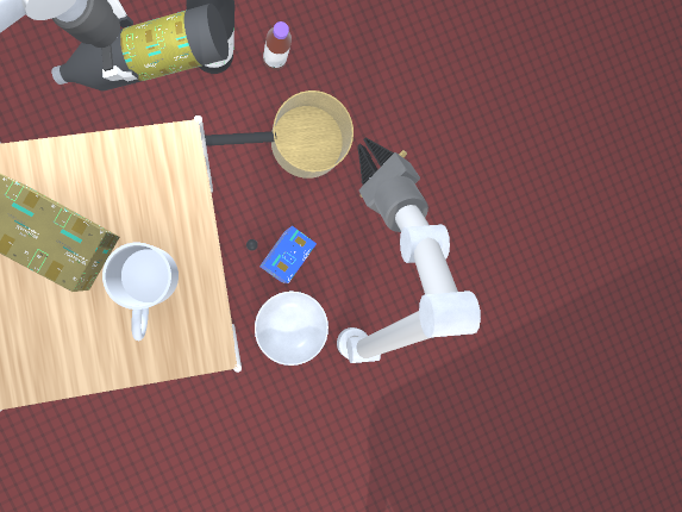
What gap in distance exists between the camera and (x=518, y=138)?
1.408 meters

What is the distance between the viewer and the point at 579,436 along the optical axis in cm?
141.4

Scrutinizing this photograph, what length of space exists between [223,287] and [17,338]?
0.244 m

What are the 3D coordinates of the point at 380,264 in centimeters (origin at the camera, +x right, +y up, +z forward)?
(8.9, -2.1, 133.2)

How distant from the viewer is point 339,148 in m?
1.318

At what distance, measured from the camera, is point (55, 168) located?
25.68 inches

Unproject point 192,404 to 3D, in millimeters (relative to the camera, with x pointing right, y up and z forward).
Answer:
(-327, -327, 1237)

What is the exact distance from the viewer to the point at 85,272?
588mm

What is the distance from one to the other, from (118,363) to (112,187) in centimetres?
20.8

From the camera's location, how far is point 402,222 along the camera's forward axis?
90.0cm

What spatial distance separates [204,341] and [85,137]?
278mm

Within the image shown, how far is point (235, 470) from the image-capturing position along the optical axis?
49.24 inches

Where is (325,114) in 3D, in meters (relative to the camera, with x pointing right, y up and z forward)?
(-0.036, 0.317, 1.314)

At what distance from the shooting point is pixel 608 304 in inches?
56.70

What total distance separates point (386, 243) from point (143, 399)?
0.644 m

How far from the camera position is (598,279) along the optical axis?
56.56 inches
